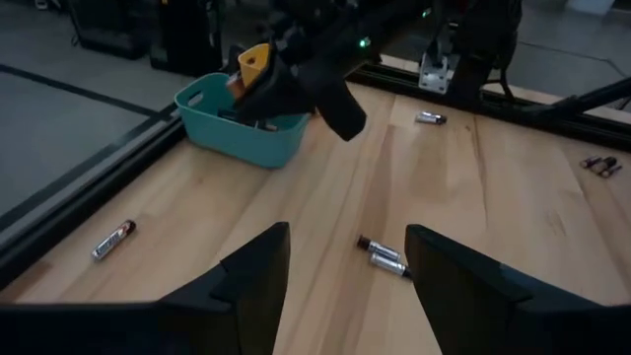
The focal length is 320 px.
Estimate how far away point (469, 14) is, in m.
0.471
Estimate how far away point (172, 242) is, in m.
0.297
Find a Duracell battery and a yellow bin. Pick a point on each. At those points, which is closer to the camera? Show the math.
Duracell battery: at (367, 245), depth: about 31.4 cm
Yellow bin: at (257, 53), depth: about 52.3 cm
Compare the depths: 31.4 < 52.3
Closer: Duracell battery
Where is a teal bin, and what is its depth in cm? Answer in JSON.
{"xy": [266, 148], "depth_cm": 36.3}
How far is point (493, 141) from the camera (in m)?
0.504
